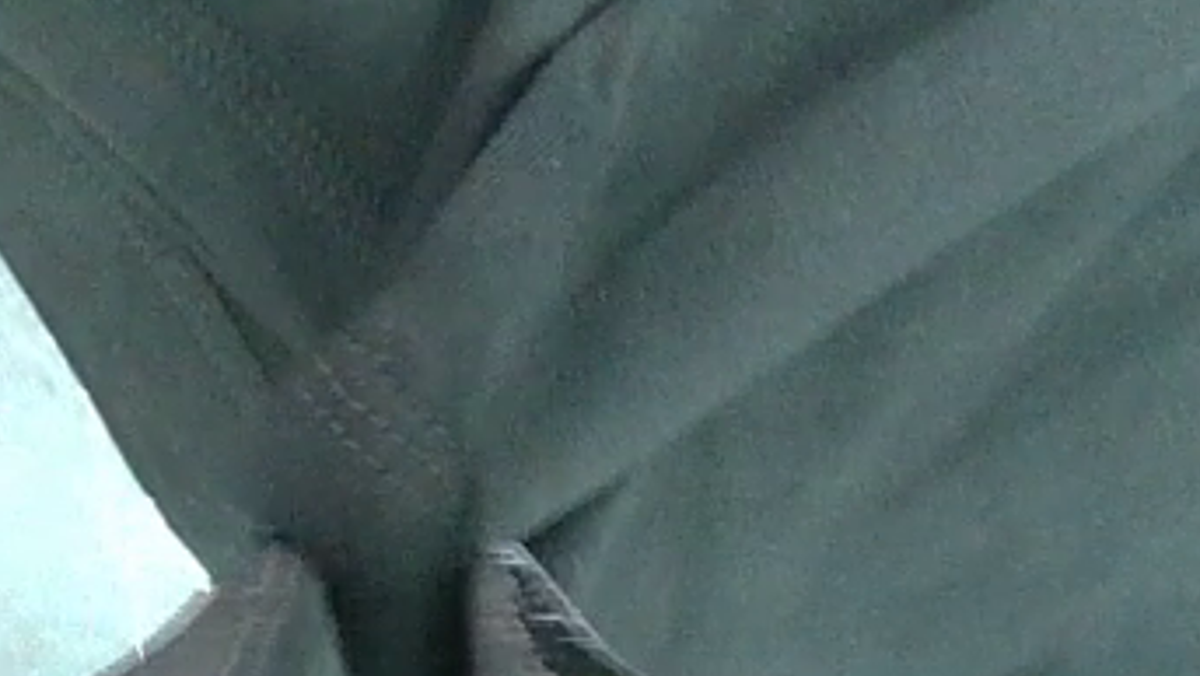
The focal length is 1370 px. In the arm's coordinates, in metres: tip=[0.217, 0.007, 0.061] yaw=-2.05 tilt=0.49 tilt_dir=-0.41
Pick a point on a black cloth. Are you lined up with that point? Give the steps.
Black cloth: at (858, 71)
Going straight down, the gripper lands at: (395, 529)
Offset right in the image ~ 0.053 m
Offset up in the image ~ 0.050 m
Image right, in the arm's axes = (cos(yaw), sin(yaw)) = (cos(-2.05), sin(-2.05)) = (-0.461, -0.887)
Image up, in the arm's axes = (-sin(yaw), cos(yaw)) = (0.887, -0.461)
Move = offset right * image right + offset up * image up = 0.053 * (-0.461, -0.887) + 0.050 * (0.887, -0.461) = (0.020, -0.070) m
Goal = tip + move = (0.217, 0.007) + (0.020, -0.070) = (0.237, -0.063) m
Distance to move = sqrt(0.020**2 + (-0.070)**2) = 0.073 m
Lined up (within 0.02 m)? 0.073 >= 0.02, so no
